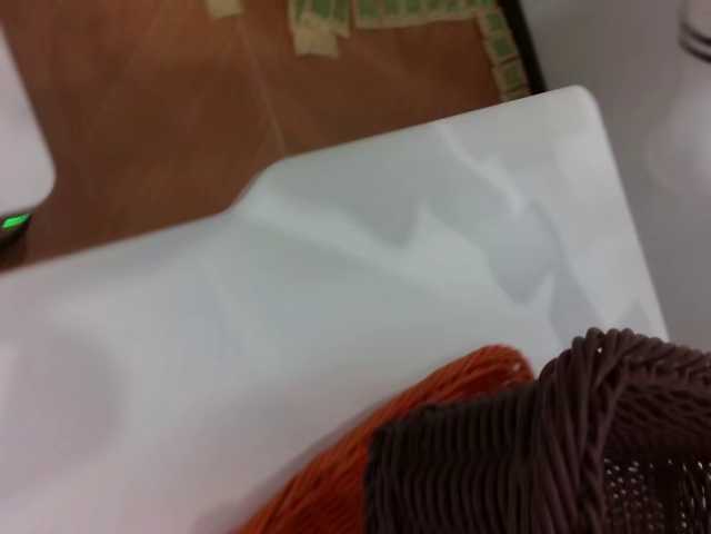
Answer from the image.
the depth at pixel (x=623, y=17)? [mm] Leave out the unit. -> 1265
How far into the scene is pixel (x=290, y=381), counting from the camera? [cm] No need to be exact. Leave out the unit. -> 44
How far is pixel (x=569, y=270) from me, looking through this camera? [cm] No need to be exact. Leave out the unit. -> 62
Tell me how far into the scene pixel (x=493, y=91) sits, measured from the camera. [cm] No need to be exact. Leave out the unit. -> 171
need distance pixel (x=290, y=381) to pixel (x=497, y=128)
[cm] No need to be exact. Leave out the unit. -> 30
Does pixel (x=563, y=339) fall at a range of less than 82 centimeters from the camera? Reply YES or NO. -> YES.
